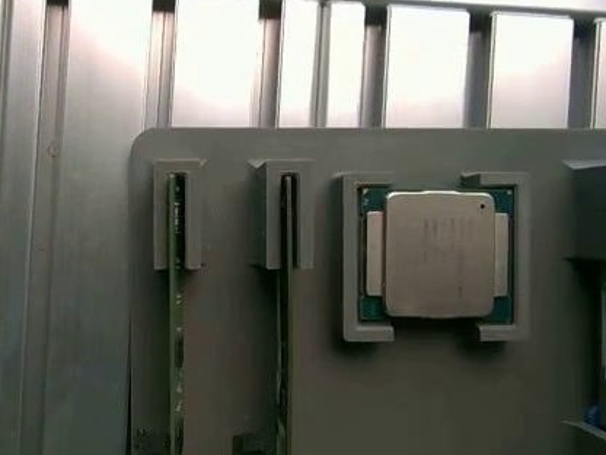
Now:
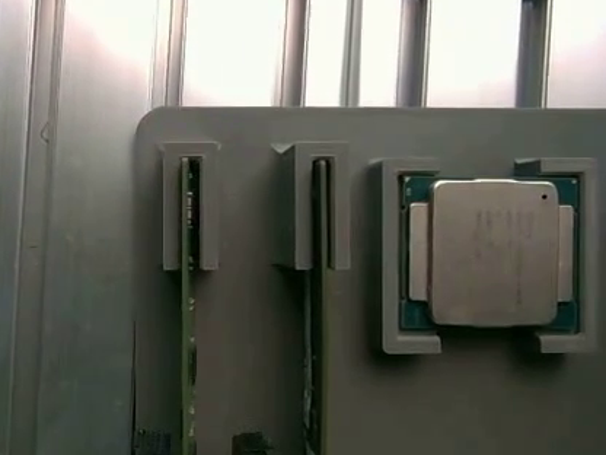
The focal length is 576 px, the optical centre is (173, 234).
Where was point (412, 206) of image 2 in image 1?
[369, 214]
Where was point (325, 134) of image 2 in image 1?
[294, 152]
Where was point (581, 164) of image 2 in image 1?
[516, 177]
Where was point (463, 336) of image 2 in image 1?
[415, 325]
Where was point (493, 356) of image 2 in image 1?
[442, 344]
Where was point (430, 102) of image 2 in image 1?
[388, 120]
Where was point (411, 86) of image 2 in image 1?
[372, 108]
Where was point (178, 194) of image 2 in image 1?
[166, 205]
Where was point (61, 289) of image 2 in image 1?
[66, 286]
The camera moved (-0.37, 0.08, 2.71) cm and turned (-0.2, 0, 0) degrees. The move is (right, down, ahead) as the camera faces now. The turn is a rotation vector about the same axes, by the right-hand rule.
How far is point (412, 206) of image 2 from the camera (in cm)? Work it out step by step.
In image 1: (369, 214)
Lens distortion: small
Without the rotation = (369, 214) rotated by (0.2, 0, 0) degrees = (369, 212)
Shift in x = 369 - 412 = -43 px
Pixels from centre = 369 - 173 = 196 px
Depth = (focal length · move right - pixels from centre · move ahead) / shift = (576 · (-0.37) - 196 · 2.71) / (-43) = (-213.12 - 531.16) / (-43) = -744.28 / (-43) = 17.3 cm
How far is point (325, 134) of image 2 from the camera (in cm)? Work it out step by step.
In image 1: (294, 152)
Lens distortion: small
Without the rotation = (294, 152) rotated by (0.2, 0, 0) degrees = (294, 150)
Shift in x = 294 - 325 = -31 px
Pixels from centre = 294 - 173 = 121 px
Depth = (focal length · move right - pixels from centre · move ahead) / shift = (576 · (-0.37) - 121 · 2.71) / (-31) = (-213.12 - 327.91) / (-31) = -541.03 / (-31) = 17.5 cm
